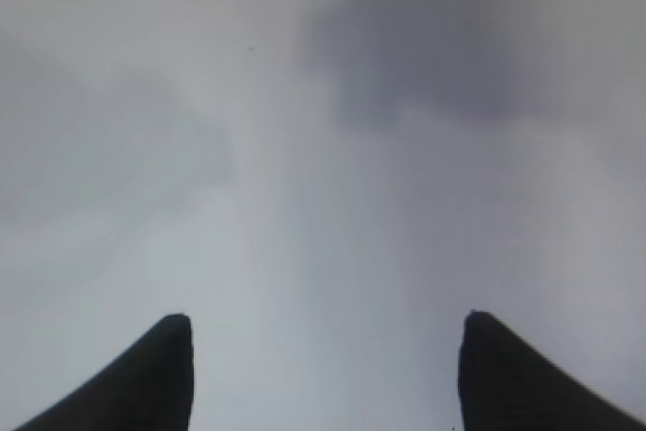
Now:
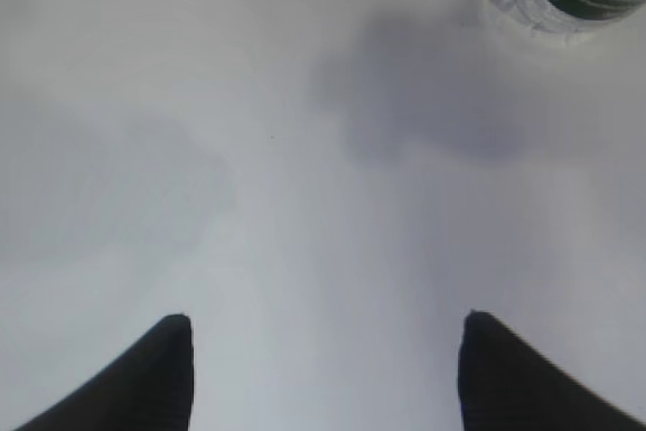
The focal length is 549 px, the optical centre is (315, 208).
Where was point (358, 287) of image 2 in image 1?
[342, 210]
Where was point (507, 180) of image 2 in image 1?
[501, 99]
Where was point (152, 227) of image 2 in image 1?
[124, 146]
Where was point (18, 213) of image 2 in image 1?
out of view
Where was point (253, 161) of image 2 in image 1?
[231, 76]
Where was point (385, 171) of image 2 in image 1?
[373, 88]
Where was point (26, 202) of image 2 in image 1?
out of view
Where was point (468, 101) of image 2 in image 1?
[463, 12]
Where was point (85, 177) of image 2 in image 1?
[49, 90]
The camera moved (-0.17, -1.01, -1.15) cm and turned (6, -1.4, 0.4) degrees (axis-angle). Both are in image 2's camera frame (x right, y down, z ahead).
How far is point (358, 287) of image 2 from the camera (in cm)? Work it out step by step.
Match in image 1: (342, 210)
Lens distortion: small
Corrected for the turn = (342, 210) rotated by (-6, 1.4, -0.4) degrees = (356, 268)
Disparity in y = 268 - 287 = -19 px
Pixels from centre = 268 - 208 = 60 px
Depth = (focal length × move down - pixels from centre × move ahead) / disparity = (549 × (-1.01) - 60 × (-1.15)) / (-19) = (-554.49 - (-69)) / (-19) = -485.49 / (-19) = 25.6 cm
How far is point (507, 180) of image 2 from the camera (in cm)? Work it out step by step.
Match in image 1: (501, 99)
Lens distortion: small
Corrected for the turn = (501, 99) rotated by (-6, 1.4, -0.4) degrees = (513, 156)
Disparity in y = 156 - 180 = -24 px
Pixels from centre = 156 - 208 = -52 px
Depth = (focal length × move down - pixels from centre × move ahead) / disparity = (549 × (-1.01) - (-52) × (-1.15)) / (-24) = (-554.49 - 59.8) / (-24) = -614.29 / (-24) = 25.6 cm
